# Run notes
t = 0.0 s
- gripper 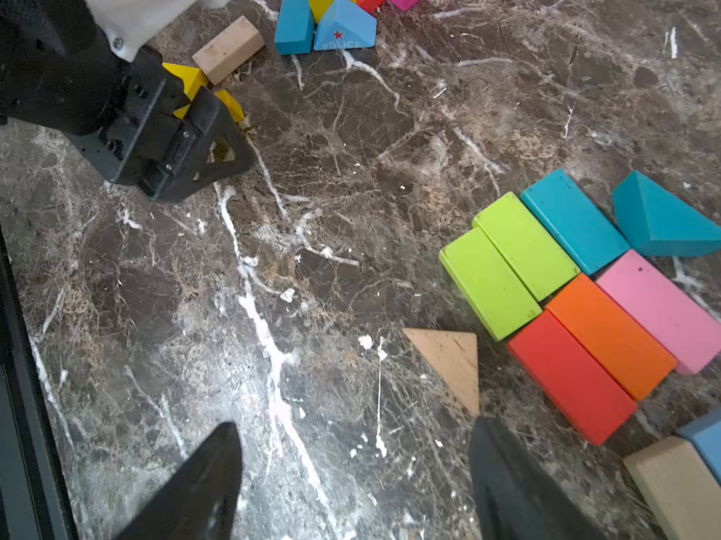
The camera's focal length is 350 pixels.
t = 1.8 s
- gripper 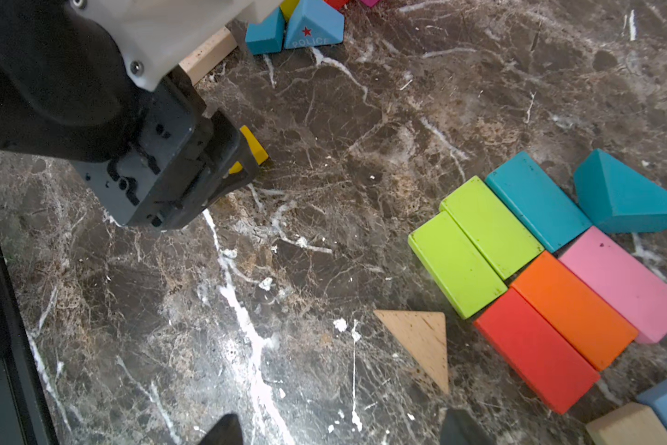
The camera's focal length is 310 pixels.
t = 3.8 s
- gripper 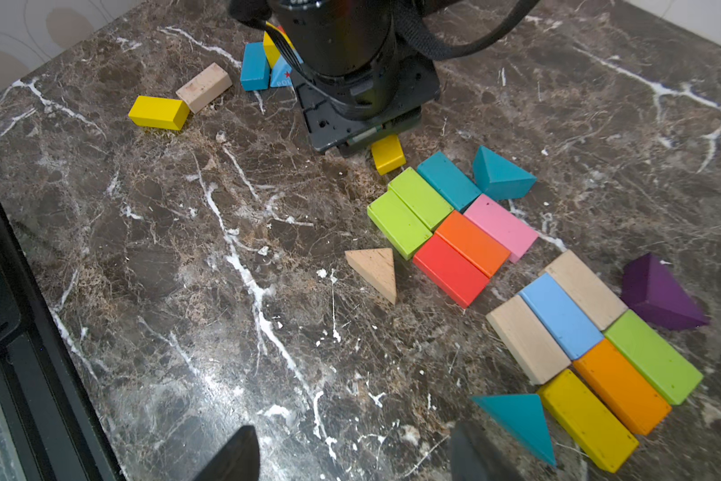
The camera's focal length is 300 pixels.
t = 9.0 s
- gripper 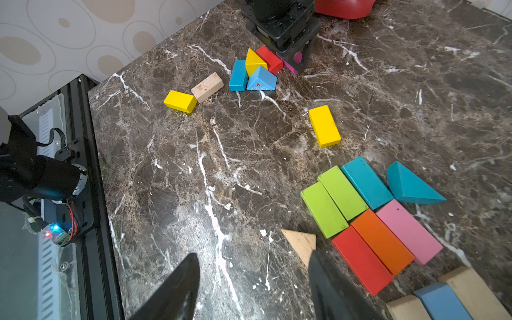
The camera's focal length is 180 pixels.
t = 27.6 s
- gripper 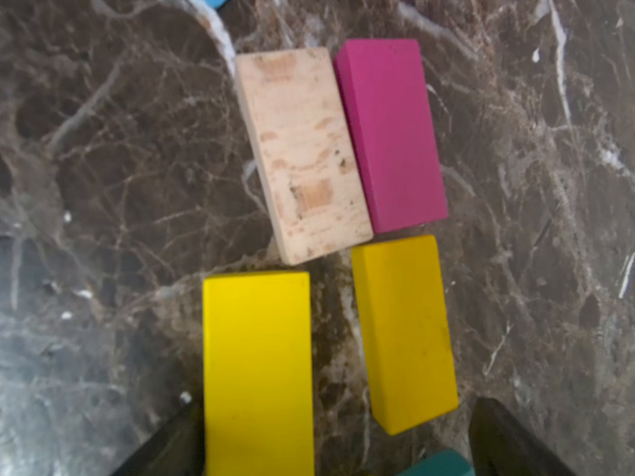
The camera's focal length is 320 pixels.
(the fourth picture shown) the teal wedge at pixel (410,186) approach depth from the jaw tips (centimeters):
10.6
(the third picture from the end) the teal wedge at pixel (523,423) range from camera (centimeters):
20.3
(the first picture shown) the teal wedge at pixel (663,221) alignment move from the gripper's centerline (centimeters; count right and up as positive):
+16.4, +0.9
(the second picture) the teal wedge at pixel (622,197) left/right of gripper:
right
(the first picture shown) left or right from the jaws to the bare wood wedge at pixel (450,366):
right
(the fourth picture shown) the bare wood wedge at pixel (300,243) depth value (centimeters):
20.5
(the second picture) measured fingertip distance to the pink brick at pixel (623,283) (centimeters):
17.8
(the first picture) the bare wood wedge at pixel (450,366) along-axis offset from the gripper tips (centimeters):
7.9
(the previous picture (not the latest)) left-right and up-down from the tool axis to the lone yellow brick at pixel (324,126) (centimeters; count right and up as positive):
+10.0, +0.9
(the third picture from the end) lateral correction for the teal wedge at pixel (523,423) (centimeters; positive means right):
+11.2
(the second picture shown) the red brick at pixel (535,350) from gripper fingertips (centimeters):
13.2
